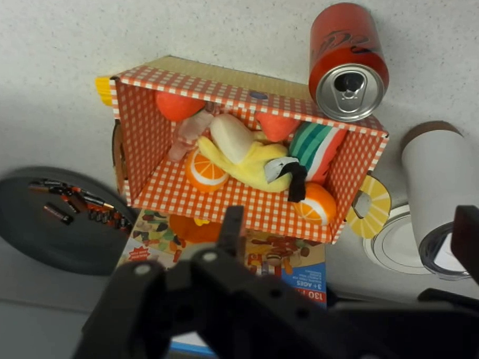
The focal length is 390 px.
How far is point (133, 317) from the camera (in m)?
0.090
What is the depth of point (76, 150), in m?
0.545
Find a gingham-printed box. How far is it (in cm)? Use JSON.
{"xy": [139, 122], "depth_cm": 41.1}
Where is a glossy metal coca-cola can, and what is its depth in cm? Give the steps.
Location: (347, 54)
Edges: (309, 62), (384, 62)
Apparent size = 384 - 309 = 75 px
True size ~ 6.0 cm
Distance = focal length * true size / apparent size = 390 * 6.0 / 75 = 31.2 cm
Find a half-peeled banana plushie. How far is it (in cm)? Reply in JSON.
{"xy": [254, 165], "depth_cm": 45.0}
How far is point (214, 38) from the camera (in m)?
0.405
